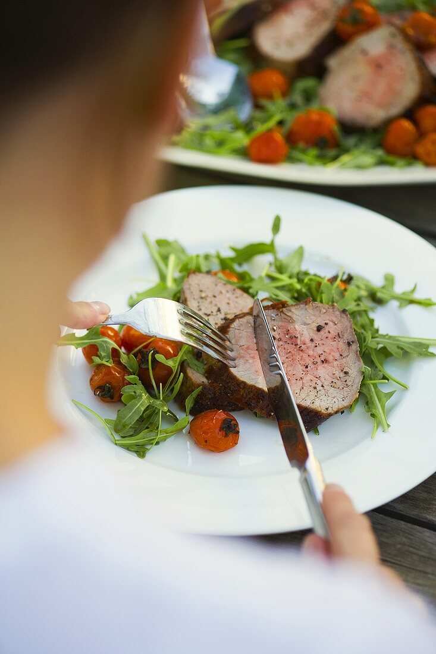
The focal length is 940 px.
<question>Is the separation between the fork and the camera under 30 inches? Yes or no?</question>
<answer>yes</answer>
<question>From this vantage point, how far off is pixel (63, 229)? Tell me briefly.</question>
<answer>I'd say 20.2 inches.</answer>
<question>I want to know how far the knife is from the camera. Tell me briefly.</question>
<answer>Roughly 19.7 inches.</answer>
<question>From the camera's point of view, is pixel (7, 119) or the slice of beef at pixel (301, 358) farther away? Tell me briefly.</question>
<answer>My answer is the slice of beef at pixel (301, 358).</answer>
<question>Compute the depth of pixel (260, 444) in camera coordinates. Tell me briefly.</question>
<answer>21.6 inches or so.</answer>
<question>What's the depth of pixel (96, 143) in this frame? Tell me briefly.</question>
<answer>About 22.4 inches.</answer>
